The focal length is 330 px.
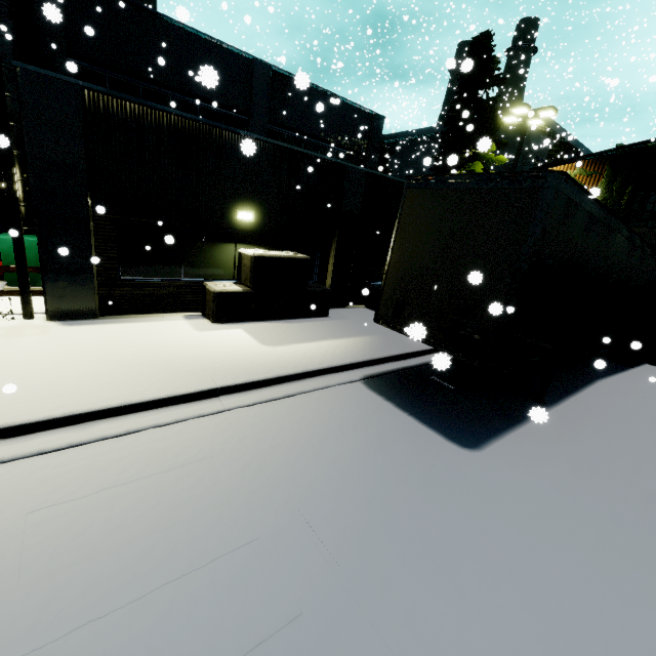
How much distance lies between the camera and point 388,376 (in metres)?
7.77

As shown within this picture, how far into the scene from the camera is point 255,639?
2.58 meters

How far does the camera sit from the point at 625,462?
5.66 meters

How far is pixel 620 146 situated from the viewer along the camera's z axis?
587 inches

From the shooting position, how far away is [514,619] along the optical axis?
298 cm

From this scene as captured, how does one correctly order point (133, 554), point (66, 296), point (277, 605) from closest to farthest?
1. point (277, 605)
2. point (133, 554)
3. point (66, 296)

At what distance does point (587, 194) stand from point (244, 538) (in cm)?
664

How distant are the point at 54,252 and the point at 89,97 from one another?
3349mm

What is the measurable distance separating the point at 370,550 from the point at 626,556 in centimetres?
307

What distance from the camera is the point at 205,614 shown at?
2689 millimetres

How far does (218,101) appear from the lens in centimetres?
1527

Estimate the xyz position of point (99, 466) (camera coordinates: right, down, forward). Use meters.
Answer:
(-2.78, 1.69, 4.00)

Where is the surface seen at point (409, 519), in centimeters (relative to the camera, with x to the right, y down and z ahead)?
(96, 226, 388)

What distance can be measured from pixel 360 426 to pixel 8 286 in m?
11.0

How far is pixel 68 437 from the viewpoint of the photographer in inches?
169

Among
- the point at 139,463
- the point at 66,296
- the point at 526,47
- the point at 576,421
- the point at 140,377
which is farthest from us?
the point at 526,47

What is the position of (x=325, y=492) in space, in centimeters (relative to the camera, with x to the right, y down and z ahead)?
(-3, 206, 410)

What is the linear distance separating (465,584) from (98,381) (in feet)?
18.9

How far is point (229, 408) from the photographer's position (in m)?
5.51

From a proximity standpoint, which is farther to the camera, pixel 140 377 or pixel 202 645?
pixel 140 377

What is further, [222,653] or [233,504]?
[233,504]

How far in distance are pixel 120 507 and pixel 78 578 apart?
726mm

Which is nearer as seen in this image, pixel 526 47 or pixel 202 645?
pixel 202 645
